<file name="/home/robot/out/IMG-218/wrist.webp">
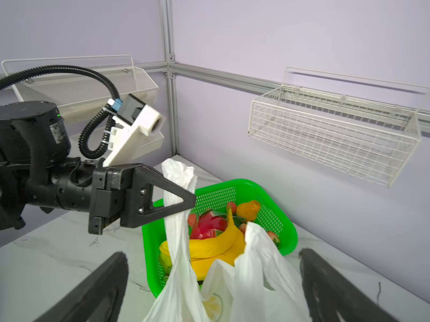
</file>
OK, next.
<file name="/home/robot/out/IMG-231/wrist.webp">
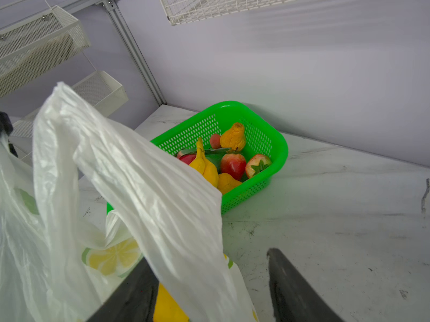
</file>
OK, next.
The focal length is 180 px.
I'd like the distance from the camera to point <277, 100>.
about 457 millimeters
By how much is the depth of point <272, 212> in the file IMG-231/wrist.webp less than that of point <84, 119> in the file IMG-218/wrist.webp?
98 millimeters
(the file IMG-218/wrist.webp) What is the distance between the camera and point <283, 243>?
about 491 millimeters
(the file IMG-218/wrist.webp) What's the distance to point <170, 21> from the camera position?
about 657 millimeters
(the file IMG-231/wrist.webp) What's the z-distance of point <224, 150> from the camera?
about 449 millimeters
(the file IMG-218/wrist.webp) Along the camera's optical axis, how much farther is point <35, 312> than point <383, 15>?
about 62 millimeters
